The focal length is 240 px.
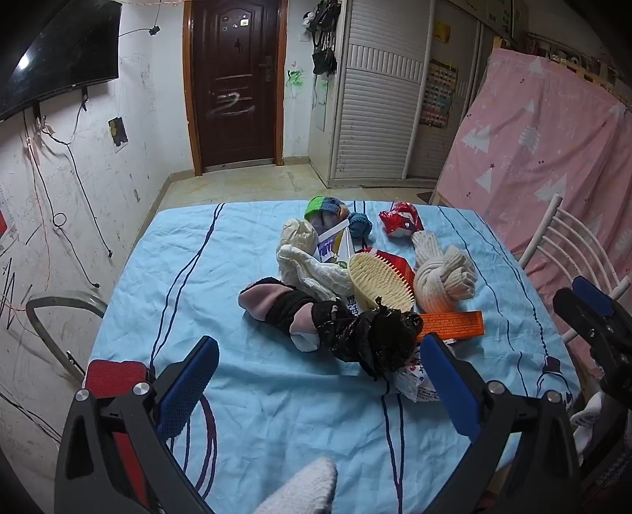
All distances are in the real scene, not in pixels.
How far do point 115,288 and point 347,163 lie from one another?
192.1cm

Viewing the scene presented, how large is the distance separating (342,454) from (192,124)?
2.421 meters

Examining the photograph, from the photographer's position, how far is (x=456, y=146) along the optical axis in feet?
4.271

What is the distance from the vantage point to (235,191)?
1.861m

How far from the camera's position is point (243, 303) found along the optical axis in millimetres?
198

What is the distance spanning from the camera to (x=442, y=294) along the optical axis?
19.9cm

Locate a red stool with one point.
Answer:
[114,375]

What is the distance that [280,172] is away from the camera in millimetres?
2143

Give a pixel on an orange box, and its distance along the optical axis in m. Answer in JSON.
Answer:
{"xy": [454, 324], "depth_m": 0.190}

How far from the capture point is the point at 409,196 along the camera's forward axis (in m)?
1.999

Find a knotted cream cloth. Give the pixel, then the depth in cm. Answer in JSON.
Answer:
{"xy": [442, 276], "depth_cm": 20.0}

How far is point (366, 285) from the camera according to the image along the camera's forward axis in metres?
0.196

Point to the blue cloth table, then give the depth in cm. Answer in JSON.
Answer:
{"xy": [256, 395], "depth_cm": 16.3}

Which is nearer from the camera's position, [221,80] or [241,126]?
[221,80]

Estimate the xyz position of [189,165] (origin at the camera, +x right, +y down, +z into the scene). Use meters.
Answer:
(-1.262, -1.028, 1.988)

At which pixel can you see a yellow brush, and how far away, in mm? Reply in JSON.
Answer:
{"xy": [381, 282], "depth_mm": 214}

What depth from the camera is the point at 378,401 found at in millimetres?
165

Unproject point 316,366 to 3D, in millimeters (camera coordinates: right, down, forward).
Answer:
(-1, 78, 185)

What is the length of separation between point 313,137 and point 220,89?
3.312ft

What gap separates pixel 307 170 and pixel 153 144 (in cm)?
148.6

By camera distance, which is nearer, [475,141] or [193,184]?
[475,141]

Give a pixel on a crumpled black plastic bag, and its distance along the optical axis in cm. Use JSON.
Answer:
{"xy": [371, 336], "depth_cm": 14.8}

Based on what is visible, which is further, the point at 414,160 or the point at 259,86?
the point at 414,160
